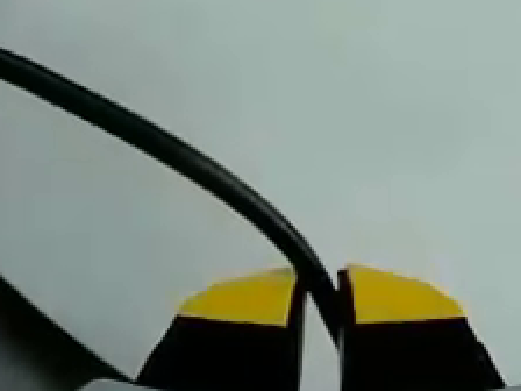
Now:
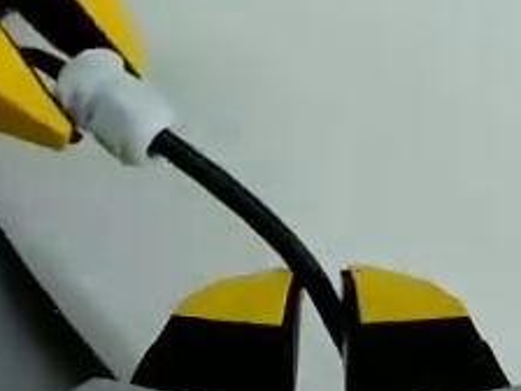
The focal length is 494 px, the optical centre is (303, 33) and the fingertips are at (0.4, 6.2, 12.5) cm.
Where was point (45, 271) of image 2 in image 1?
[6, 264]
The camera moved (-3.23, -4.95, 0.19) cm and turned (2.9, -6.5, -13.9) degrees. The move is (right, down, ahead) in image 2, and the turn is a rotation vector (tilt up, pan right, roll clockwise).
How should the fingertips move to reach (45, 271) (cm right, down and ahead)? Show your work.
Same point in image 1: (6, 264)
Lens distortion: too large to triangulate
Estimated depth: about 25.6 cm
Right of the camera: about -16.4 cm
Down from the camera: about 15.1 cm
From the fingertips = (right, down, depth) - fingertips = (-16.4, 15.1, 25.6) - (0.4, 6.2, 12.5) = (-16.8, 8.9, 13.1) cm
Between the fingers? no
